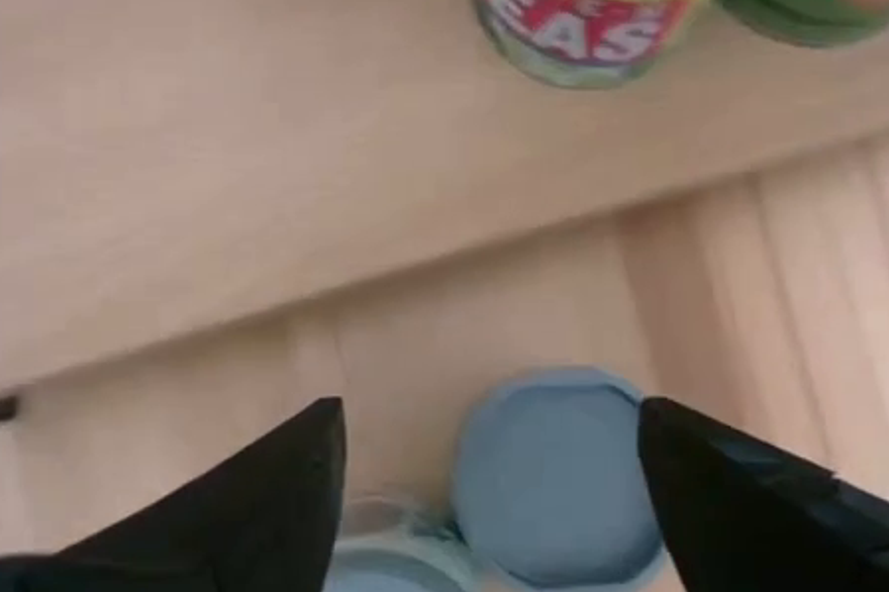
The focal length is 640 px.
Q1. How far in front of the end effector tip, along its axis, is the red-and-white label? Round it.
A1. Roughly 2 inches

Q2. Relative to the gripper, how far over to the left or right is the red-and-white label? Round it.
A2. Right: 1 inch

Q3. Up or down in my own frame, to aim at the red-and-white label?
A3. Up

